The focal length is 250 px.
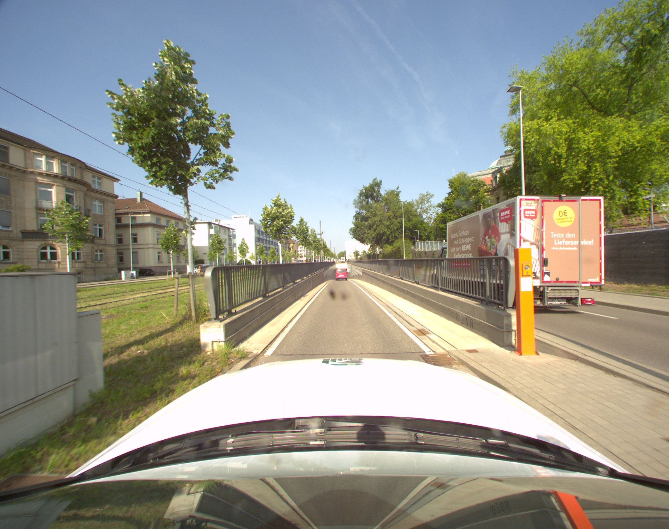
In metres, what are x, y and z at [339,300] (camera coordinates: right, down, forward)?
(0.00, 1.67, 11.30)

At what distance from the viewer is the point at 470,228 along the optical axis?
8509mm

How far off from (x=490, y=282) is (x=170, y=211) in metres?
69.3

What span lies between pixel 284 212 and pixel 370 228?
49720 mm

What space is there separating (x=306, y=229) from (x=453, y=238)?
1818 centimetres

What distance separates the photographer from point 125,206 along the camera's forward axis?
51.4 metres

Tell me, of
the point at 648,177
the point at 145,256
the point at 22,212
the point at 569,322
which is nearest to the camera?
the point at 569,322

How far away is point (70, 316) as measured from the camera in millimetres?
2400

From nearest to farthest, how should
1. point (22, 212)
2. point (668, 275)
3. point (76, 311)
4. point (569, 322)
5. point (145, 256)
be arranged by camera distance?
point (76, 311) < point (569, 322) < point (668, 275) < point (22, 212) < point (145, 256)

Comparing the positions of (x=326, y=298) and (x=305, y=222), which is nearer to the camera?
(x=326, y=298)

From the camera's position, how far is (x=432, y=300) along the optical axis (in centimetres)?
771

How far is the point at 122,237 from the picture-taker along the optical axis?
1920 inches

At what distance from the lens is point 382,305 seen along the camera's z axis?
9563 millimetres

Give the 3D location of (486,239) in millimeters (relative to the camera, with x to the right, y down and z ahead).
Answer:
(4458, -698, 7551)

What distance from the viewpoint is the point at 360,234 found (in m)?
72.7

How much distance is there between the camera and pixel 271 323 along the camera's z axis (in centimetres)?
667

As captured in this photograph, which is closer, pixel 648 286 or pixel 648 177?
pixel 648 286

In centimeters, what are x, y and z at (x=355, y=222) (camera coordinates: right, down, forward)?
(462, -1155, 7268)

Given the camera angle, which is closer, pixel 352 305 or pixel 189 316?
pixel 189 316

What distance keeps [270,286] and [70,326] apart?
586 centimetres

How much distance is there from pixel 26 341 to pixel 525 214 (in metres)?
8.27

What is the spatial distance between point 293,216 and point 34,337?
48.6 ft

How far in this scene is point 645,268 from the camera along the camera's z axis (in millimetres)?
9413
